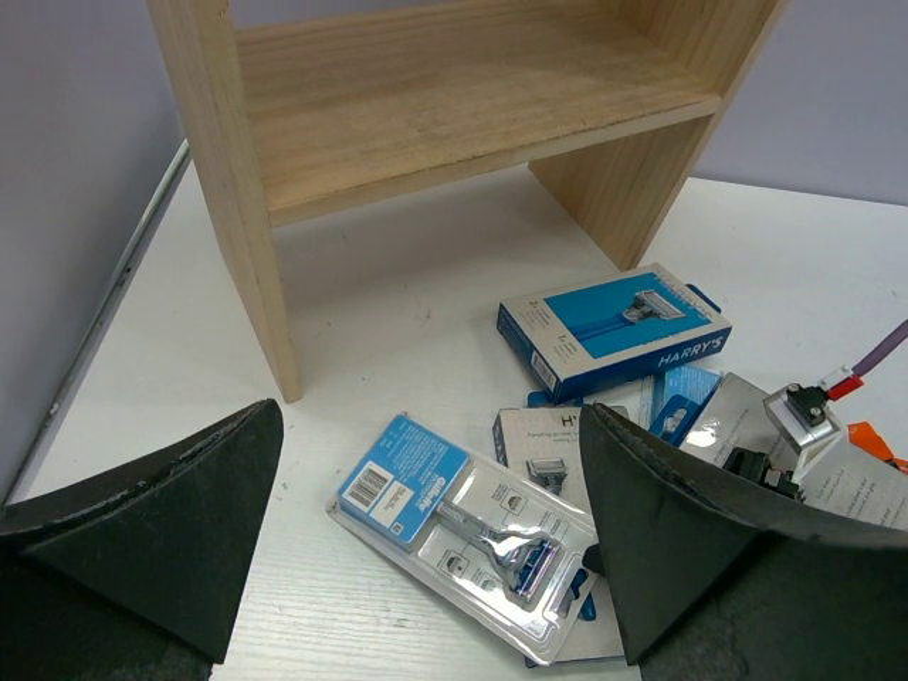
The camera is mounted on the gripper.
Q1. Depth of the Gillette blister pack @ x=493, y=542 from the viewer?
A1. Roughly 39.5 centimetres.

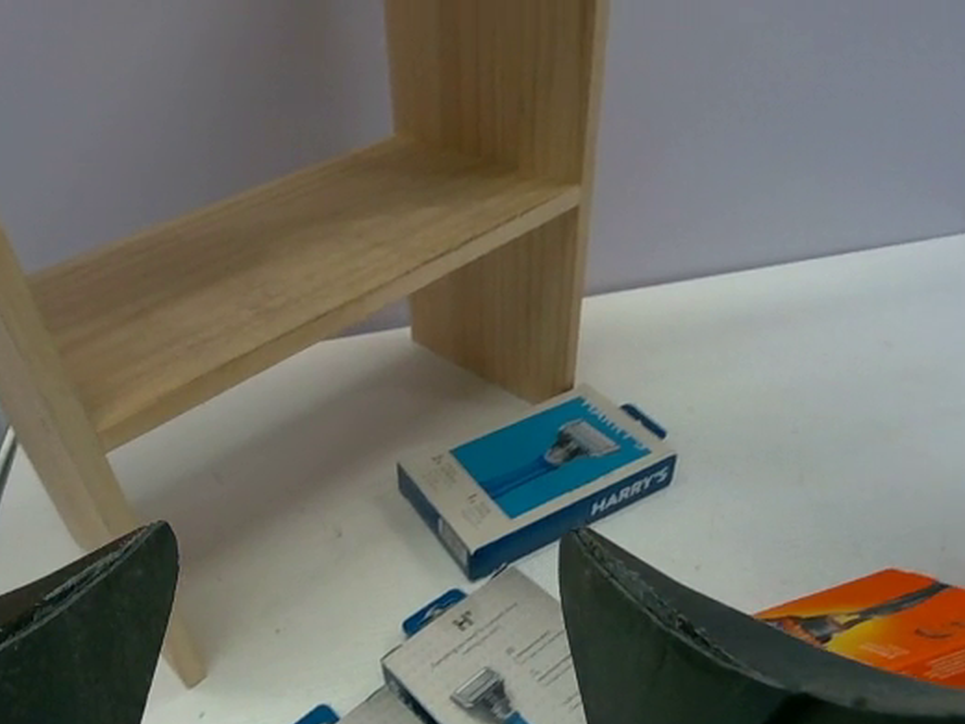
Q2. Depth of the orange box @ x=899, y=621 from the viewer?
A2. Roughly 41.4 centimetres.

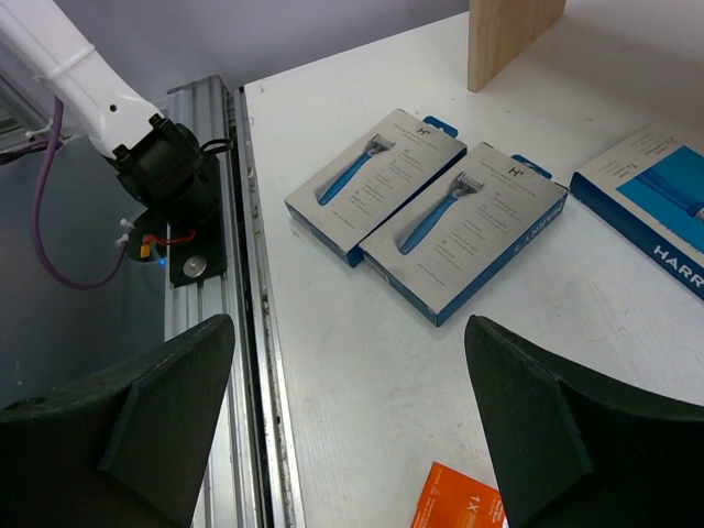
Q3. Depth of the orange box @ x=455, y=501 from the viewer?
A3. Roughly 30.3 centimetres.

